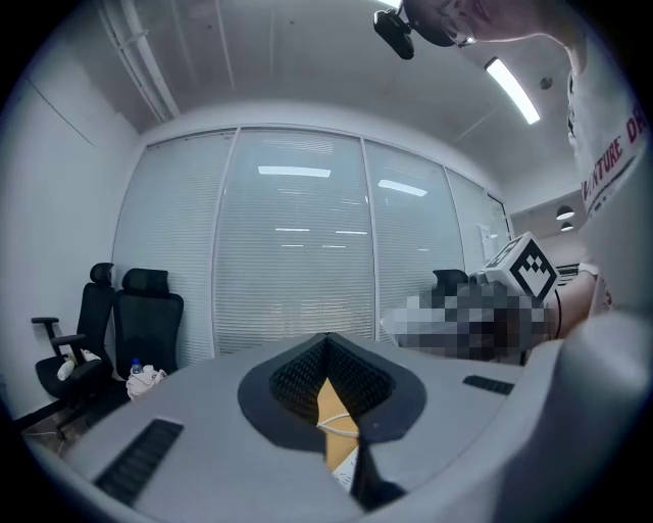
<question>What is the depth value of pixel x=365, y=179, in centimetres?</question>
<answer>112 cm</answer>
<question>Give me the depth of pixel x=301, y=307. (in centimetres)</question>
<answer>91 cm</answer>
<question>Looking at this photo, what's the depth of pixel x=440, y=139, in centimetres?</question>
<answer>151 cm</answer>
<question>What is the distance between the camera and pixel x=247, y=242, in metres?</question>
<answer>0.89 m</answer>
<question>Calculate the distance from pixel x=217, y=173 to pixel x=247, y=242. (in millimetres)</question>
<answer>605 mm</answer>
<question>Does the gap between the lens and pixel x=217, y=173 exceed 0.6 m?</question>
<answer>Yes</answer>
